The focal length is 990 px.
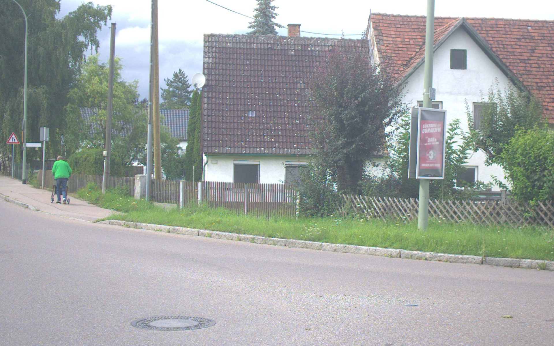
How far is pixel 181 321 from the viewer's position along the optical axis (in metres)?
9.50

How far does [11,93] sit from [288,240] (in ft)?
174

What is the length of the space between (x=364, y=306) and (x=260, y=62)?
107ft

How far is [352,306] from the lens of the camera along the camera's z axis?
33.6 ft

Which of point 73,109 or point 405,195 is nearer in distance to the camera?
point 405,195

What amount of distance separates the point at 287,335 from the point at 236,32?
35498 millimetres

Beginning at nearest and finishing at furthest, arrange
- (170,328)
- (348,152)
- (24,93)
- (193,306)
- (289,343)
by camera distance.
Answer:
1. (289,343)
2. (170,328)
3. (193,306)
4. (348,152)
5. (24,93)

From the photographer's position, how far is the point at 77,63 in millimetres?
72787

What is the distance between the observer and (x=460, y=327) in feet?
29.5

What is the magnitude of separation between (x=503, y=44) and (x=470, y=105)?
4546 mm

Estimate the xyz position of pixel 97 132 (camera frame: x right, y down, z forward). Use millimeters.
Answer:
(-12036, -2514, 66876)

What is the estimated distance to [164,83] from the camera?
35.4 metres

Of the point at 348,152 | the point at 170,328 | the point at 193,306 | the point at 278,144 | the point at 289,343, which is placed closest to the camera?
the point at 289,343

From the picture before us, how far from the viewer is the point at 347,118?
25.0 m

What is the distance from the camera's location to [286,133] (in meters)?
39.8

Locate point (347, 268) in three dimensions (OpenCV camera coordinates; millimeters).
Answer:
(1019, 1370, 13842)

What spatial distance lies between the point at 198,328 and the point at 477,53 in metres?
32.8

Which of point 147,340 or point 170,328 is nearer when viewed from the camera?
point 147,340

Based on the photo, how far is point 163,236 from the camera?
748 inches

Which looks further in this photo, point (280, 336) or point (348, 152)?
point (348, 152)

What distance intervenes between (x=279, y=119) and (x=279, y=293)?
29313 millimetres

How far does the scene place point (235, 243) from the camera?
58.3ft

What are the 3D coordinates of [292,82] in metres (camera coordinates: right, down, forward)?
(0.72, -3.64, 41.73)
